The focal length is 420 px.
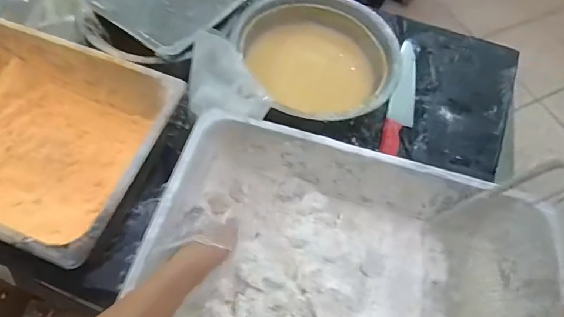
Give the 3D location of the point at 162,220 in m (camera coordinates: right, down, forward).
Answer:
(-0.162, 0.083, 0.555)

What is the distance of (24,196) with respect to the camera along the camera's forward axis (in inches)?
26.52

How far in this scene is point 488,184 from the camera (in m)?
0.63

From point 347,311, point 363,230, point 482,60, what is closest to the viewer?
point 347,311

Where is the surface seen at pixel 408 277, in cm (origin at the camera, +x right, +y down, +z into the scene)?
(18.7, 17.8, 68.7)

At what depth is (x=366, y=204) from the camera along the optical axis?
739 millimetres

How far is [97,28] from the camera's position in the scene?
74.6cm

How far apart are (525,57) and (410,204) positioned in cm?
193.7

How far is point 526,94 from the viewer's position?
2.03 meters

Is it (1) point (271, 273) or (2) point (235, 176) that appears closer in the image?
(1) point (271, 273)

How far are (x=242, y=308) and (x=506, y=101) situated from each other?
2.235 ft

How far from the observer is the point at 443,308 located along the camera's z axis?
67.2 cm

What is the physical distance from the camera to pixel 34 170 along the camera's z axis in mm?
696

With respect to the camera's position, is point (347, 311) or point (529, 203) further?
point (347, 311)

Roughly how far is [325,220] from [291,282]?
0.11m

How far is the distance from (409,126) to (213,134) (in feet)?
1.35

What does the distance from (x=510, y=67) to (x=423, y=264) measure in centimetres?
49.5

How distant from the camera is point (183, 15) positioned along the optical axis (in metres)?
0.77

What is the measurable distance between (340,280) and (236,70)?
1.145 ft

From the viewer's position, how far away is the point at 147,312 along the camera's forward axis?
40.5 cm

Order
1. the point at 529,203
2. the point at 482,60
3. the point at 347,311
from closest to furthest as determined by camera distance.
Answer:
the point at 529,203 → the point at 347,311 → the point at 482,60

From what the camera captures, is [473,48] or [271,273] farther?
[473,48]

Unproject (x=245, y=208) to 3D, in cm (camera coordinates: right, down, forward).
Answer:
(-6.6, 8.3, 72.5)
